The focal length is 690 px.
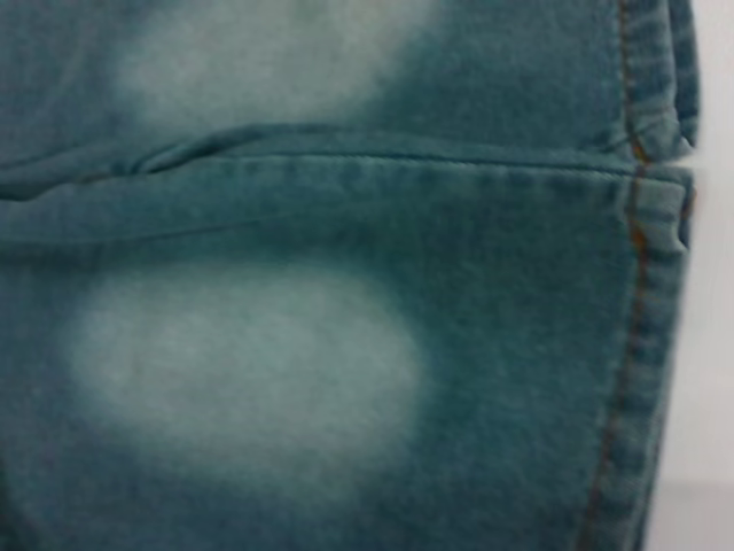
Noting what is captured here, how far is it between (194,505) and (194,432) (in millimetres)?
30

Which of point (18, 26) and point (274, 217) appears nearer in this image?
point (274, 217)

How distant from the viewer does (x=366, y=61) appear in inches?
12.09

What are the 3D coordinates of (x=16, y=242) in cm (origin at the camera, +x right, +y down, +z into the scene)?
(-18.2, -1.8, 35.7)

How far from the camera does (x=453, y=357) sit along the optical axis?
25.5 cm

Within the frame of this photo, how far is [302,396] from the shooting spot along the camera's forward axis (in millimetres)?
280

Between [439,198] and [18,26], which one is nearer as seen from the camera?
[439,198]

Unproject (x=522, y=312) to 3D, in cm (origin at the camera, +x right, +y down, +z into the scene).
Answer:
(5.2, 1.3, 24.7)

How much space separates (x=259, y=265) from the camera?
304mm

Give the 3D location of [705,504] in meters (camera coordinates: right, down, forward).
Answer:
(0.100, 0.069, 0.212)

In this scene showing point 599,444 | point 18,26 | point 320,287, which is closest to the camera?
point 599,444

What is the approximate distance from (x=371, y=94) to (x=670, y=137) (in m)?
0.125

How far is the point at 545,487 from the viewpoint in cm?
23.1

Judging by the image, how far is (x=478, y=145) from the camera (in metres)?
0.244

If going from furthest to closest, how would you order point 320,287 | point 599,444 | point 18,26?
1. point 18,26
2. point 320,287
3. point 599,444

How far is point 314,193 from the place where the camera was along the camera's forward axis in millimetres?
270

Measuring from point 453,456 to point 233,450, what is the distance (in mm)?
96

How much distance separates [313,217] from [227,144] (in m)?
0.048

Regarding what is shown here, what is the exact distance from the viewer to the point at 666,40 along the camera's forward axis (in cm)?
25.1

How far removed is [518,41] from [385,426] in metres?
0.159

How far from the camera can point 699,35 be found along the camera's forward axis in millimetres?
247

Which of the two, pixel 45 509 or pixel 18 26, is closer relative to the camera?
pixel 45 509

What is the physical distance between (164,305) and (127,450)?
0.066 meters
